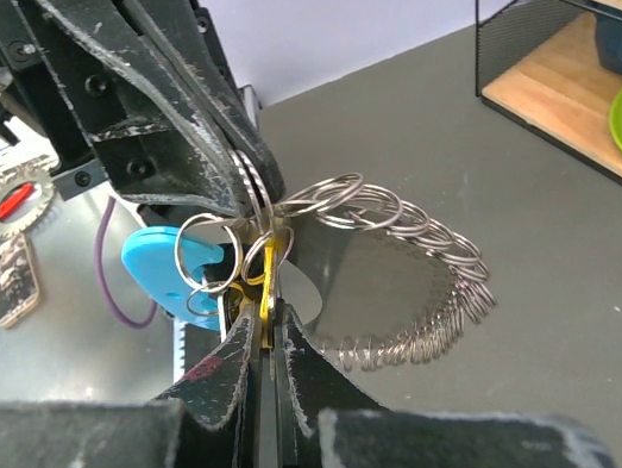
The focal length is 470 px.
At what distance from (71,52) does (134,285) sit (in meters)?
0.463

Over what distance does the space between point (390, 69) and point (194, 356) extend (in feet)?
1.434

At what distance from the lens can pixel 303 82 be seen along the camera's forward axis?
71.5cm

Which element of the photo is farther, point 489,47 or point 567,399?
point 489,47

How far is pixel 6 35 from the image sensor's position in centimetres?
14.1

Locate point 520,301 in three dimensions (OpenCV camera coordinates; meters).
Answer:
(0.184, 0.060, 0.419)

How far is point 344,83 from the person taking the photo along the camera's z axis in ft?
2.104

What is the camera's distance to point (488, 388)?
38.9 centimetres

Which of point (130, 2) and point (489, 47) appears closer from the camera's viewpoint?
point (130, 2)

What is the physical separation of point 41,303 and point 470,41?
658 mm

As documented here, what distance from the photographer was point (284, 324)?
0.122 metres

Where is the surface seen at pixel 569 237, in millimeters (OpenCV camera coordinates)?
(234, 4, 435)

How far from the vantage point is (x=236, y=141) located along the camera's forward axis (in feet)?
0.367

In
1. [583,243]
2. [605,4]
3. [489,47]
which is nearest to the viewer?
[605,4]

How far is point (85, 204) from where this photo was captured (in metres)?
0.682

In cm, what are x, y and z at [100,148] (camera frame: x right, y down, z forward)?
(-7.2, -2.9, 15.5)

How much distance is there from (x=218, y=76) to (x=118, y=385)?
1.549 feet

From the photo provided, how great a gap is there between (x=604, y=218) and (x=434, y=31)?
37.1 cm

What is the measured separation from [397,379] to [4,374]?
49.0 centimetres

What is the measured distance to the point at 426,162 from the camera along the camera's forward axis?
0.529 m

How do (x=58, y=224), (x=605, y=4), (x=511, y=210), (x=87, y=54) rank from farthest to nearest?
(x=58, y=224)
(x=511, y=210)
(x=605, y=4)
(x=87, y=54)

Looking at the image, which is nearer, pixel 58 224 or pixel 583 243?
pixel 583 243

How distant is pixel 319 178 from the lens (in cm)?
56.7
